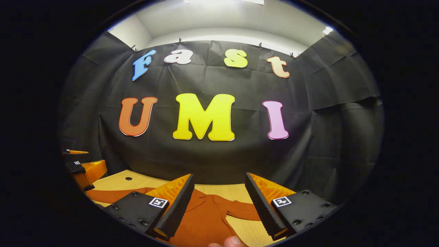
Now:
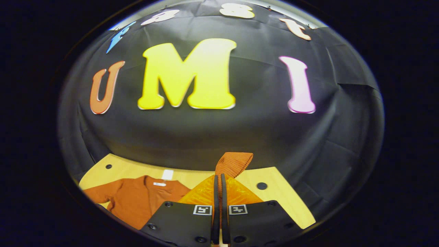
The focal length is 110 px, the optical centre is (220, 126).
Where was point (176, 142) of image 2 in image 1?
[197, 161]
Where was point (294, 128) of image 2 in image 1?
[275, 150]
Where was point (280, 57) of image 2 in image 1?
[262, 103]
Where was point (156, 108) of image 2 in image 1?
[186, 139]
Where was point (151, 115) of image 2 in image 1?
[182, 142]
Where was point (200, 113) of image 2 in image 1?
[214, 142]
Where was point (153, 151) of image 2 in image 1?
[177, 169]
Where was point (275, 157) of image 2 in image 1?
[266, 172]
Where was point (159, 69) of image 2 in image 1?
[189, 113]
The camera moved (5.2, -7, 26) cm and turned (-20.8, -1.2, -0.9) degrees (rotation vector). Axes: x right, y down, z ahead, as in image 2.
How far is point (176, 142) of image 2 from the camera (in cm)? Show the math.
Same point in image 1: (197, 161)
Lens distortion: too large to triangulate
Estimated depth ≈ 41.3 cm
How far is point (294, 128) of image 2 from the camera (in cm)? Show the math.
Same point in image 1: (275, 150)
Lens distortion: too large to triangulate
Estimated depth ≈ 43.5 cm
